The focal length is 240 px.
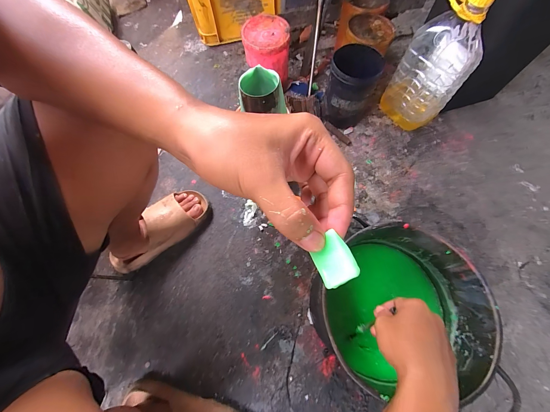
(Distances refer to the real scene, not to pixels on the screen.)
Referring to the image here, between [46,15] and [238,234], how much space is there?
50.1cm

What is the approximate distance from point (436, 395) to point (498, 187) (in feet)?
2.261

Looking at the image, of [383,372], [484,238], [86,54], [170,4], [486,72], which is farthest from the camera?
[170,4]

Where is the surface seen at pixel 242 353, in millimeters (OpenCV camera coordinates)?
(-70, 323, 529)

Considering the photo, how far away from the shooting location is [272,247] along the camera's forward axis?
615 mm

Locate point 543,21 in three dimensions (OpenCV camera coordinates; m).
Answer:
(0.627, -0.431, 0.567)

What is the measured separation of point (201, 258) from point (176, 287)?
0.310 feet

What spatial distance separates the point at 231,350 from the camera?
0.539 metres

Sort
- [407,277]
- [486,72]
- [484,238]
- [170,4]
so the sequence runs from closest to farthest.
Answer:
[407,277] < [484,238] < [486,72] < [170,4]

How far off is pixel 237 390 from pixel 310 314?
21.8 centimetres

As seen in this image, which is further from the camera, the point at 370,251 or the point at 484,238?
the point at 484,238

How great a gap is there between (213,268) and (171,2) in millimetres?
1133

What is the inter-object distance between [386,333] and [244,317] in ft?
1.176

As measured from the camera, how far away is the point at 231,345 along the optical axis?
21.41 inches

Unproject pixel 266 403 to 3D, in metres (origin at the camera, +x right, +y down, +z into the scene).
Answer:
(-0.017, 0.404, 0.495)

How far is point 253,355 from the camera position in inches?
20.74

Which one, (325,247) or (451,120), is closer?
(325,247)

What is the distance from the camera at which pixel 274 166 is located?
5.91 inches

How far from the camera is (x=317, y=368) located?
1.690ft

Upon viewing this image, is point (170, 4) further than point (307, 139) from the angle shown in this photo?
Yes

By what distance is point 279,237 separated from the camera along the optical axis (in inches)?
24.52

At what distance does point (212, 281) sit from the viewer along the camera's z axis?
0.602 meters

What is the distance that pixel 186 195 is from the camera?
2.179 feet
